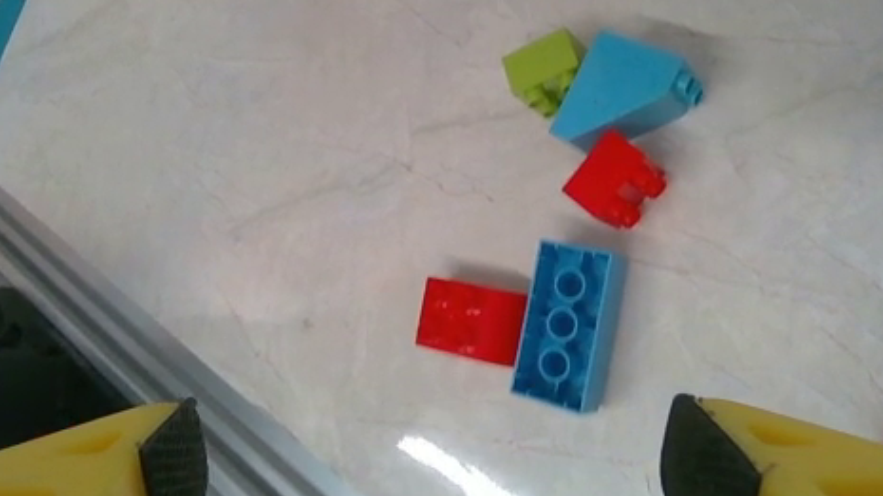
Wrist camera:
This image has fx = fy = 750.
**Question:** Is the gripper going to be short of the small blue plastic lego brick @ (570, 322) even after moving 30 centimeters in the direction it points?
**Answer:** no

**Question:** Q: lateral offset of the green brick @ (540, 71) from the end effector's fingertips.
**Answer:** right: 4.8 centimeters

**Question:** whats the distance to the red lego @ (616, 175) from the gripper fingers
**Answer:** 21.6 centimeters

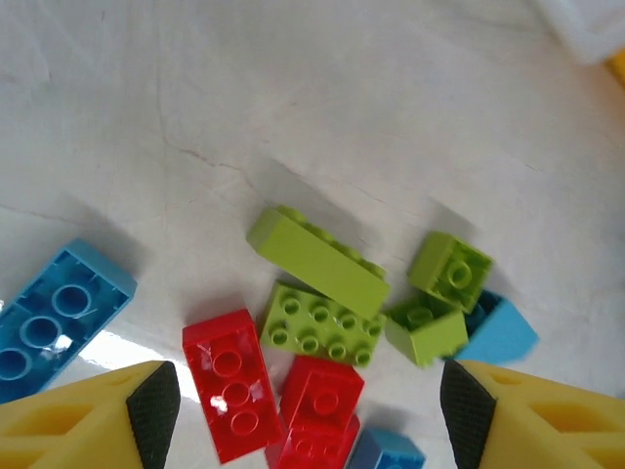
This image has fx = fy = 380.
**Question:** Is the gripper going to be short of the lime green brick @ (291, 243) even after moving 20 centimeters in the direction it points?
**Answer:** no

**Question:** Q: lateral offset of the blue brick @ (81, 290) from the end effector's fingertips.
**Answer:** left: 8.7 centimeters

**Question:** whats the distance to the lime green lego @ (307, 322) from the gripper fingers
**Answer:** 9.8 centimeters

